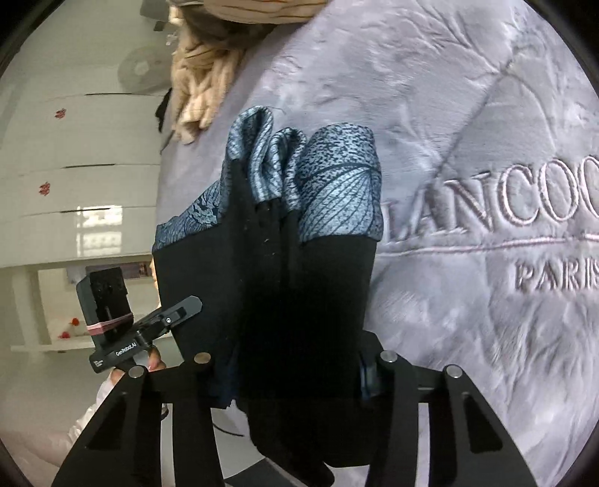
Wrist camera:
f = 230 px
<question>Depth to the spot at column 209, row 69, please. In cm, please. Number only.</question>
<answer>32.9</answer>
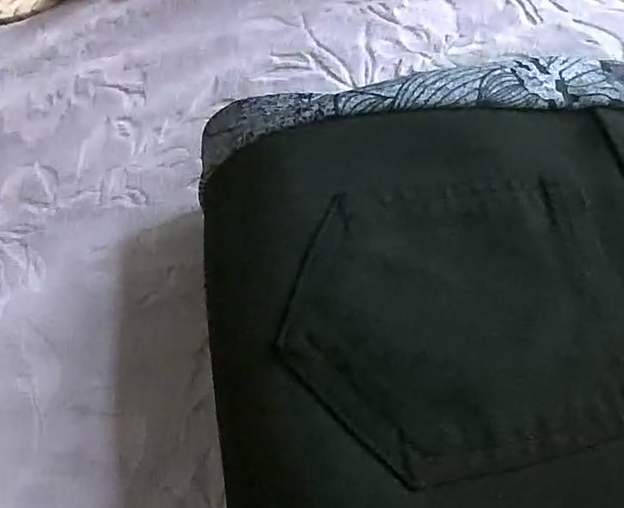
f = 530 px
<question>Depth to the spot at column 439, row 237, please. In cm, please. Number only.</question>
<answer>17.6</answer>
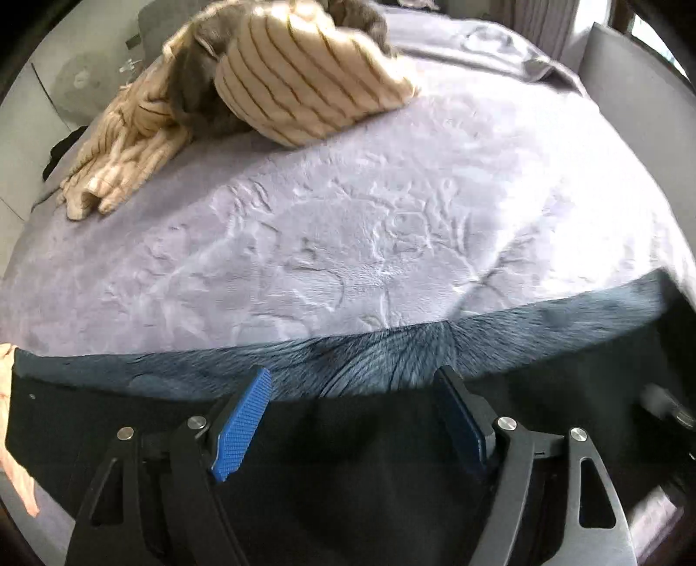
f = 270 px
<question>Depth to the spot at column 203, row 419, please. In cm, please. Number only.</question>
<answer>7.4</answer>
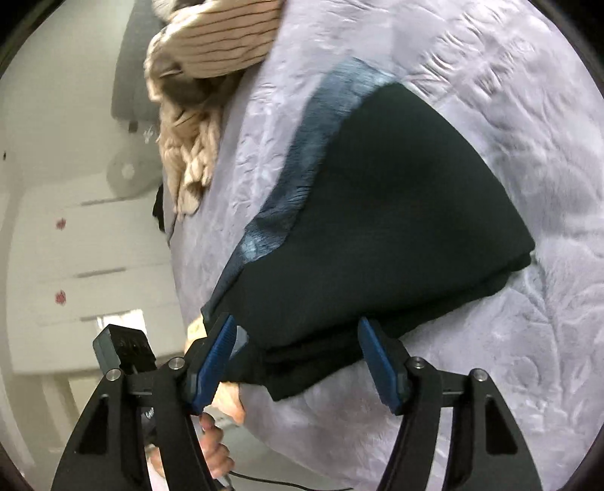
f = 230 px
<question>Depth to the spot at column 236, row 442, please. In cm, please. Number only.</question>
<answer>136.0</answer>
